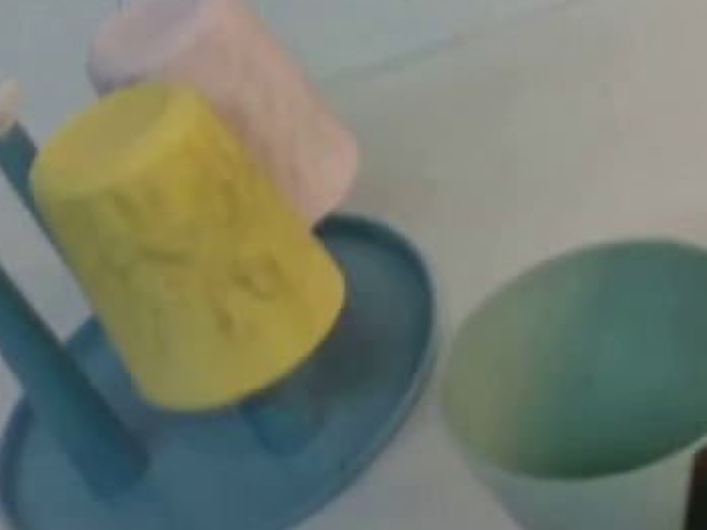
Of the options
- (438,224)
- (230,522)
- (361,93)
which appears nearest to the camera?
(230,522)

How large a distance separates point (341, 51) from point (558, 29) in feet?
0.40

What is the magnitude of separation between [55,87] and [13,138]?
235mm

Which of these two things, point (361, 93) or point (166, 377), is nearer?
point (166, 377)

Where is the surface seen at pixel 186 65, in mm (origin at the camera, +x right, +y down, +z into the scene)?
(-55, -66, 399)

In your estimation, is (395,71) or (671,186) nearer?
(671,186)

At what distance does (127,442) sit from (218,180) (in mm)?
151

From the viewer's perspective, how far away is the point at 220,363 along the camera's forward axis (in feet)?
1.20

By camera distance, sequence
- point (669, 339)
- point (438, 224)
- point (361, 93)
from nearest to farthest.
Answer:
point (669, 339) < point (438, 224) < point (361, 93)

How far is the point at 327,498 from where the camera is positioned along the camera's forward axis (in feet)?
1.34

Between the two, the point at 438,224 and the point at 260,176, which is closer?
the point at 260,176

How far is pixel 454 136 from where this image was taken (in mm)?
549

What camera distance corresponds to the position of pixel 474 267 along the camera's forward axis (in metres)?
0.47

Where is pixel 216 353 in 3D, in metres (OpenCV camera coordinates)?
(-0.041, 0.026, 0.363)

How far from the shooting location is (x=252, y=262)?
359 mm

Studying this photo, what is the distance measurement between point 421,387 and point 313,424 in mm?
41

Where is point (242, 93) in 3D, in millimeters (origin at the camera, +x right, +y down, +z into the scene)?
(-37, -58, 409)

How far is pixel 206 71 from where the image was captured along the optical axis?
0.40 m

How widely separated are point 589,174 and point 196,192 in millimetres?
200

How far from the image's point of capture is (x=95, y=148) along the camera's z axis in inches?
13.84

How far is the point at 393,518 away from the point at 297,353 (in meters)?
0.07

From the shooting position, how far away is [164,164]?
337 millimetres

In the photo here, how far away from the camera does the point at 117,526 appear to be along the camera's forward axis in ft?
1.45
